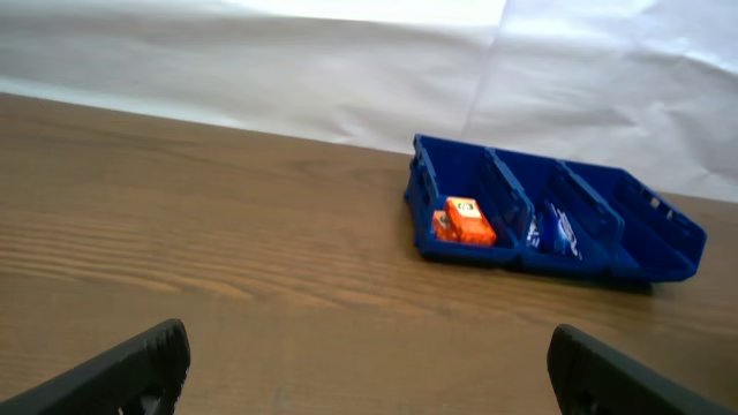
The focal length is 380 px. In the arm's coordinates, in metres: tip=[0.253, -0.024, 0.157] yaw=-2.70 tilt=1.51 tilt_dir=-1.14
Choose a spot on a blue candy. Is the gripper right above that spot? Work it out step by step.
Blue candy: pixel (557, 231)
Where the gripper would land: below the picture
Error right in the picture ≈ 0.220 m
Error up in the picture ≈ 0.286 m
Picture right, in the arm's axes = (cos(yaw), sin(yaw)) = (cos(-2.70), sin(-2.70)) = (-0.904, -0.427)
Picture up, in the arm's axes = (-sin(yaw), cos(yaw)) = (0.427, -0.904)
Move = error right × picture right + error up × picture up = 0.220 × (-0.904, -0.427) + 0.286 × (0.427, -0.904) = (-0.077, -0.352) m
Goal = tip + move = (0.253, -0.024) + (-0.077, -0.352) = (0.176, -0.376) m
Distance to move = √((-0.077)² + (-0.352)²) = 0.360 m
Lined up (within 0.02 m)? 0.360 ≥ 0.02, so no
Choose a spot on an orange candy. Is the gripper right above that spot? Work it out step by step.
Orange candy: pixel (464, 221)
Where the gripper would land: below the picture
Error right in the picture ≈ 0.112 m
Error up in the picture ≈ 0.268 m
Picture right, in the arm's axes = (cos(yaw), sin(yaw)) = (cos(-2.70), sin(-2.70)) = (-0.904, -0.427)
Picture up, in the arm's axes = (-sin(yaw), cos(yaw)) = (0.427, -0.904)
Move = error right × picture right + error up × picture up = 0.112 × (-0.904, -0.427) + 0.268 × (0.427, -0.904) = (0.013, -0.290) m
Goal = tip + move = (0.253, -0.024) + (0.013, -0.290) = (0.266, -0.314) m
Distance to move = √(0.013² + (-0.290)²) = 0.290 m
Lined up (within 0.02 m)? 0.290 ≥ 0.02, so no
